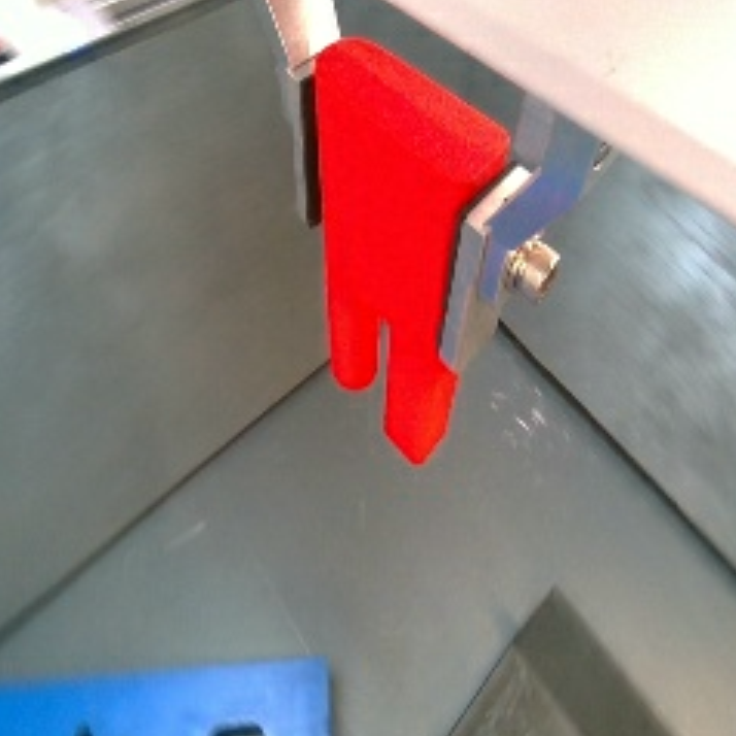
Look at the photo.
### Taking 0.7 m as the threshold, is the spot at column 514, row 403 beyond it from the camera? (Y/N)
N

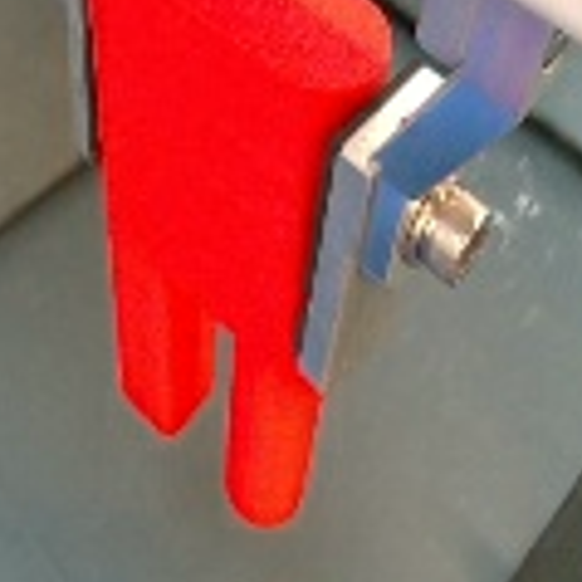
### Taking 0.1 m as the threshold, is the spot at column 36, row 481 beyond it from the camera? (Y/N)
Y

